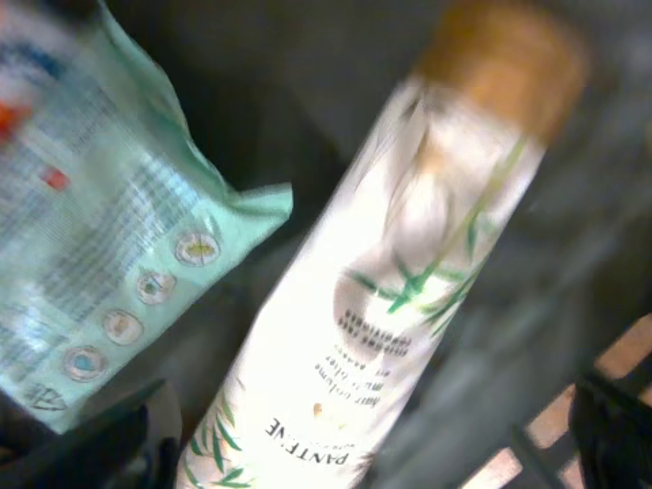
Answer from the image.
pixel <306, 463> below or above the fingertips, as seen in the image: Below.
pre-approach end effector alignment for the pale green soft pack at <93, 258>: Left 9.0 cm, up 0.7 cm.
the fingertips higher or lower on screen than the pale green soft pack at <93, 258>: Lower.
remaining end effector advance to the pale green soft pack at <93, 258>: 5.3 cm.
